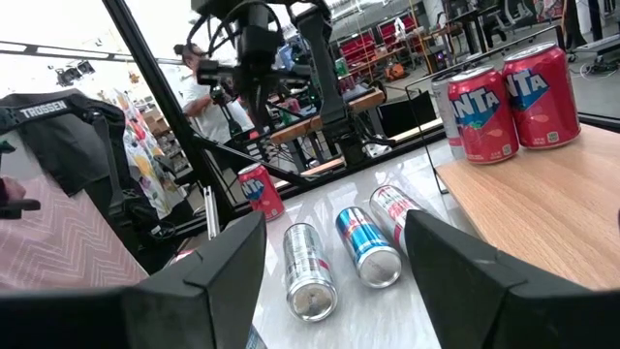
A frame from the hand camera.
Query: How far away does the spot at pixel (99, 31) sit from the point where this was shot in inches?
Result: 128.4
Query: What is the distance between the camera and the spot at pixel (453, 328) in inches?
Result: 3.0
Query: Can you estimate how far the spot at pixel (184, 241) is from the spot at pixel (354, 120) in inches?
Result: 22.9
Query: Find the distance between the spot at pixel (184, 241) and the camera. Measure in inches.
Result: 35.1
